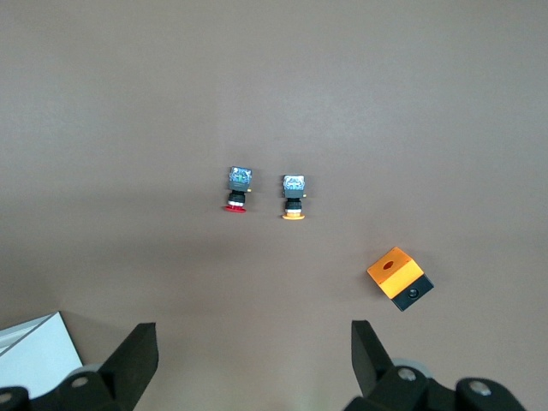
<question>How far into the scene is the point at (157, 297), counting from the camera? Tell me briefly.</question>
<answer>The z-distance from the camera to the point at (157, 297) is 622 mm.</answer>
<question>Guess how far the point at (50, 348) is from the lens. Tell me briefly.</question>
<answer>The point at (50, 348) has a depth from the camera of 571 mm.</answer>
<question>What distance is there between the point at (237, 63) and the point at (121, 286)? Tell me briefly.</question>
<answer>The distance separating the point at (237, 63) and the point at (121, 286) is roughly 454 mm.</answer>
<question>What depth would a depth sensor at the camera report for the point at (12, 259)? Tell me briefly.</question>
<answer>The range from the camera to the point at (12, 259) is 604 mm.</answer>
